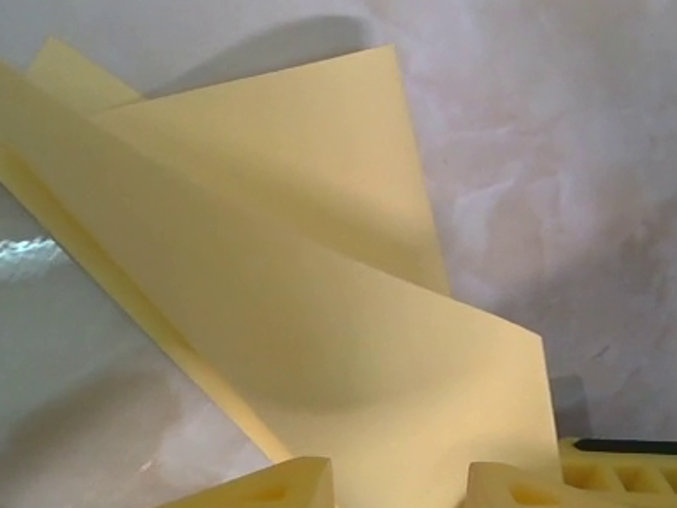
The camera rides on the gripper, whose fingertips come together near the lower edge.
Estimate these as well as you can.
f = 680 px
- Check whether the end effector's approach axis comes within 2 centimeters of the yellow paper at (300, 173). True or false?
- false
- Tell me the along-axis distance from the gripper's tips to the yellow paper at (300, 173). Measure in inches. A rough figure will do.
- about 2 inches
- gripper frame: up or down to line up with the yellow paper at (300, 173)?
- up
